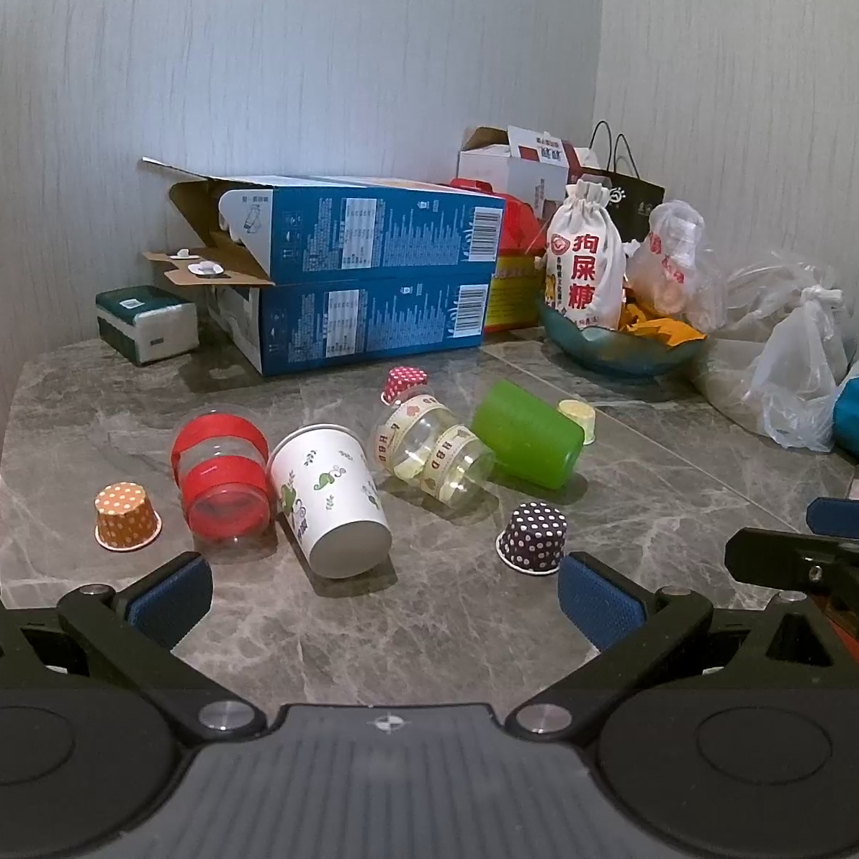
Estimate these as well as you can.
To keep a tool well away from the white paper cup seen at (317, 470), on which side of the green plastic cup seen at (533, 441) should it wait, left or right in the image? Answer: right
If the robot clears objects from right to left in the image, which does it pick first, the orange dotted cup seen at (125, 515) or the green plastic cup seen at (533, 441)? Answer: the green plastic cup
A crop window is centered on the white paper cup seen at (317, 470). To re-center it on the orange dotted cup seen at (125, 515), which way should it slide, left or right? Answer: left
